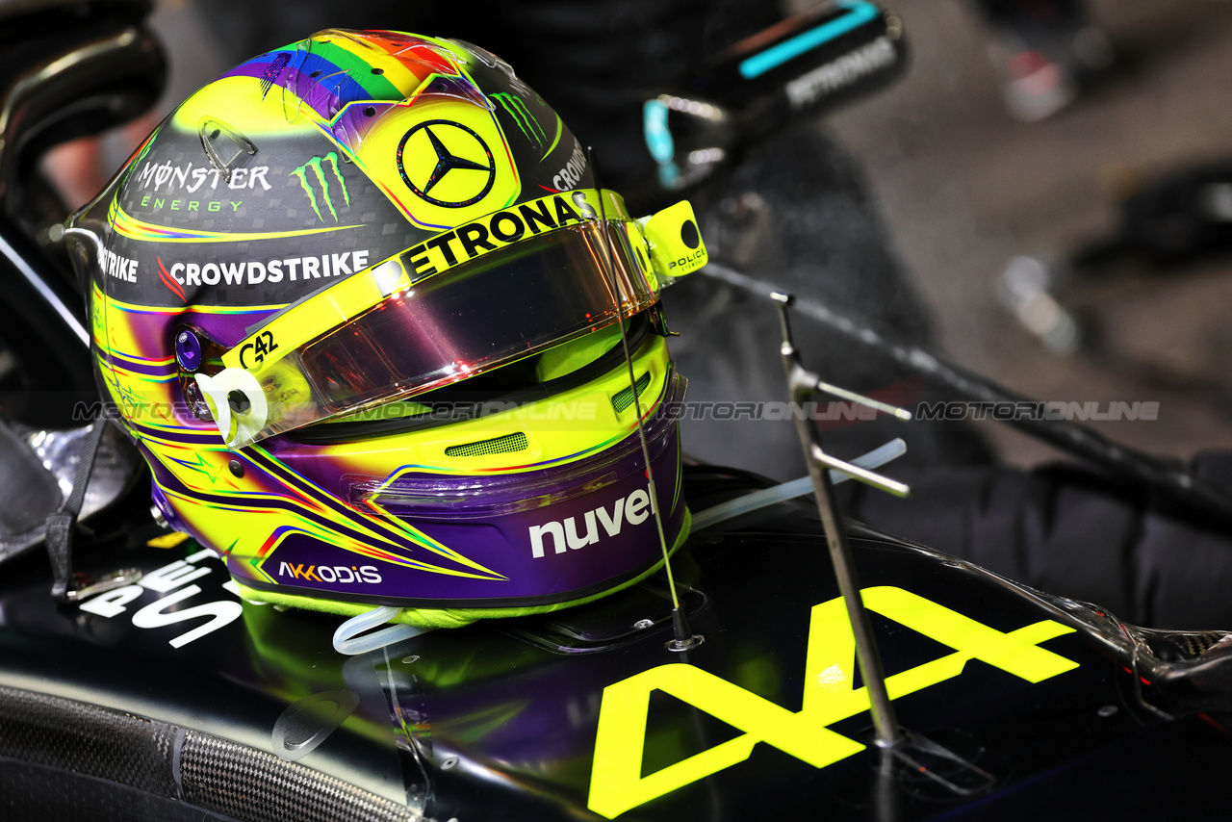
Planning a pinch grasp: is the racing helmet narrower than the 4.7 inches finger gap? no
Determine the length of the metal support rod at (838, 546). 6.9 inches
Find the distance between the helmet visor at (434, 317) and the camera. 29.3 inches
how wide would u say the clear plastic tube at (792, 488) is 0.3 inches
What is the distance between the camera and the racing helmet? 29.4 inches
